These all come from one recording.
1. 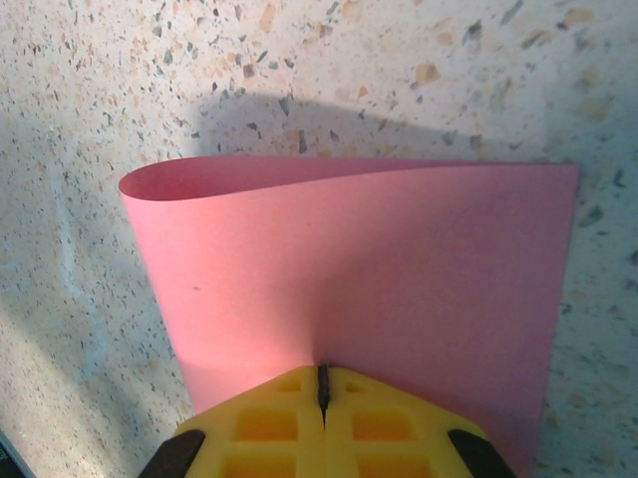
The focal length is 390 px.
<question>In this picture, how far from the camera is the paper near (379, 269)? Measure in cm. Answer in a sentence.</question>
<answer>The range from the camera to the paper near (379, 269) is 7.9 cm.</answer>
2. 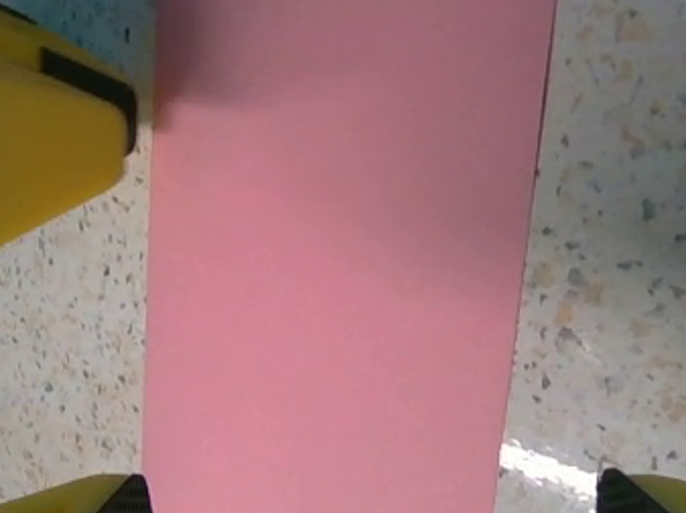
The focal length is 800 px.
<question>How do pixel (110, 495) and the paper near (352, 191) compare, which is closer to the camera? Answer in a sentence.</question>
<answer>Comparing pixel (110, 495) with the paper near (352, 191), the nearer to the camera is pixel (110, 495).</answer>
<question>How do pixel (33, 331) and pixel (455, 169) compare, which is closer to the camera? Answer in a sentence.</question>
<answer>Of pixel (33, 331) and pixel (455, 169), the shallower in depth is pixel (455, 169).</answer>
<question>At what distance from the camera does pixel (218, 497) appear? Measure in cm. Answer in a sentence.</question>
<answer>From the lens, pixel (218, 497) is about 19.0 cm away.</answer>
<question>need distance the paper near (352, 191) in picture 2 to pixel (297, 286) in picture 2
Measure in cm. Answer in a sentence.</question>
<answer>The direct distance between the paper near (352, 191) in picture 2 and pixel (297, 286) in picture 2 works out to 2.5 cm.</answer>
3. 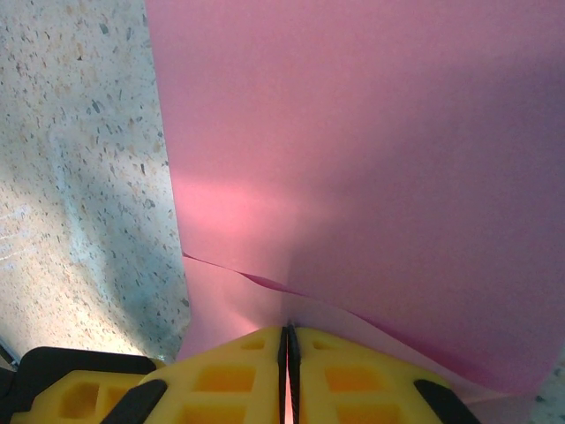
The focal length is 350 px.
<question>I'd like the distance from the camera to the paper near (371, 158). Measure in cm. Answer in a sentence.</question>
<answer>Relative to the camera, the paper near (371, 158) sits at a depth of 6.5 cm.</answer>
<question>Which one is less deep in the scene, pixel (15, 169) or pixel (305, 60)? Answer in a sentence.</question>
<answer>Between pixel (15, 169) and pixel (305, 60), the one closer to the camera is pixel (305, 60).</answer>
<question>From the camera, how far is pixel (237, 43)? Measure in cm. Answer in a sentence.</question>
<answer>The picture puts pixel (237, 43) at a depth of 7.5 cm.</answer>
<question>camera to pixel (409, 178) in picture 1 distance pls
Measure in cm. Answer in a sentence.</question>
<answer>From the lens, pixel (409, 178) in picture 1 is about 7.0 cm away.</answer>
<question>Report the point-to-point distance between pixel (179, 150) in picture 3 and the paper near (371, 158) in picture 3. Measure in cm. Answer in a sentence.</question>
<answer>Going straight from pixel (179, 150) in picture 3 to the paper near (371, 158) in picture 3 covers 5.7 cm.</answer>
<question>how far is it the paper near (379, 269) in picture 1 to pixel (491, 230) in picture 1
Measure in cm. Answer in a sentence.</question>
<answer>The distance separating the paper near (379, 269) in picture 1 and pixel (491, 230) in picture 1 is roughly 2.3 cm.</answer>
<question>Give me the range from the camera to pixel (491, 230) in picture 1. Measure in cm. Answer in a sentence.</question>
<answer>Relative to the camera, pixel (491, 230) in picture 1 sits at a depth of 6.4 cm.</answer>
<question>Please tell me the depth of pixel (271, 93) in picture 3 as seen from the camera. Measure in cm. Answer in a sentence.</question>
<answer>The distance from the camera to pixel (271, 93) in picture 3 is 7.3 cm.</answer>
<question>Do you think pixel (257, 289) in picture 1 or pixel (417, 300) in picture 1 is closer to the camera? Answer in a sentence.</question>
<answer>In the comparison between pixel (257, 289) in picture 1 and pixel (417, 300) in picture 1, the closer to the camera is pixel (417, 300) in picture 1.</answer>
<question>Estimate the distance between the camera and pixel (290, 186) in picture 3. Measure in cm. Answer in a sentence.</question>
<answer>The z-distance from the camera to pixel (290, 186) in picture 3 is 7.8 cm.</answer>
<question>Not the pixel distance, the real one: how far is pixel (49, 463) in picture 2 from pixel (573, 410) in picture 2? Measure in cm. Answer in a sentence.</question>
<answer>Going straight from pixel (49, 463) in picture 2 to pixel (573, 410) in picture 2 covers 16.8 cm.</answer>
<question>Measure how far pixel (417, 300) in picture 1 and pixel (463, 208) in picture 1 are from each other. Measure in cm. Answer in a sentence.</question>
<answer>Measured in 3D, the distance from pixel (417, 300) in picture 1 to pixel (463, 208) in picture 1 is 2.0 cm.</answer>
